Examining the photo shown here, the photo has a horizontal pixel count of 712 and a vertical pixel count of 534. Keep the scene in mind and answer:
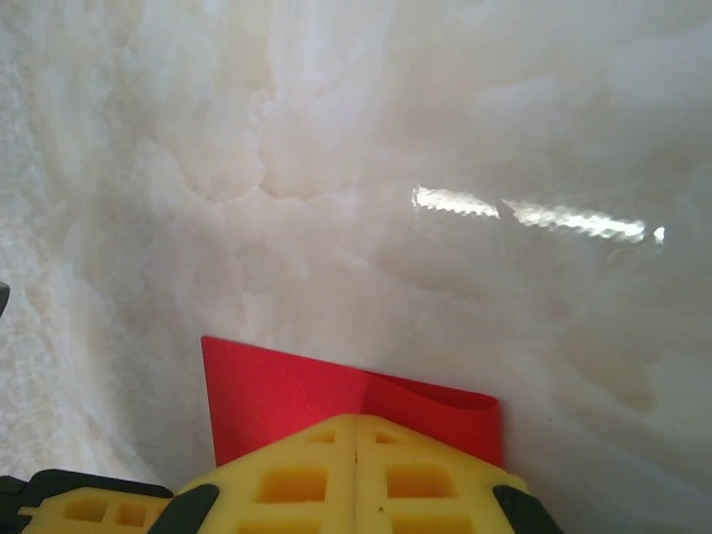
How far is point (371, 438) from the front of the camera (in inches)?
3.08

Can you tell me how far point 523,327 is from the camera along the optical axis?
0.227 feet

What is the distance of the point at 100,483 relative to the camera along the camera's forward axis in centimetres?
13.4

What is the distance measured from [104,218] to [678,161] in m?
0.176

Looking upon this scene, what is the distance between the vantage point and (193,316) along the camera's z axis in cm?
13.2

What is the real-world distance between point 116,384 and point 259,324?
0.346 ft

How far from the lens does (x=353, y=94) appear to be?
84mm

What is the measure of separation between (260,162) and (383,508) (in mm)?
78

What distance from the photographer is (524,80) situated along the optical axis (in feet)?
0.211

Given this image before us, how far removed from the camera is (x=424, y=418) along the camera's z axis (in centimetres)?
8.2

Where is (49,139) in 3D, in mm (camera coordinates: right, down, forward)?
(-135, -58, 191)

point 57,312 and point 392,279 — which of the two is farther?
point 57,312

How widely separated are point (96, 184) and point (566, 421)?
0.571ft

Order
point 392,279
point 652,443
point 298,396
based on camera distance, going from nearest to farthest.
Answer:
point 652,443 → point 392,279 → point 298,396

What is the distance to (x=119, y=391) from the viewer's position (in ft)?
0.582

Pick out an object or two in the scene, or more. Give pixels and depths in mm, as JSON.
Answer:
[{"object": "table", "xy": [534, 345], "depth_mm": 68}]

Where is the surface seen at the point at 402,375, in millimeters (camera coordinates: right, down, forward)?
(9, 20, 85)

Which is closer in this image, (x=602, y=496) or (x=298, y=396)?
(x=602, y=496)
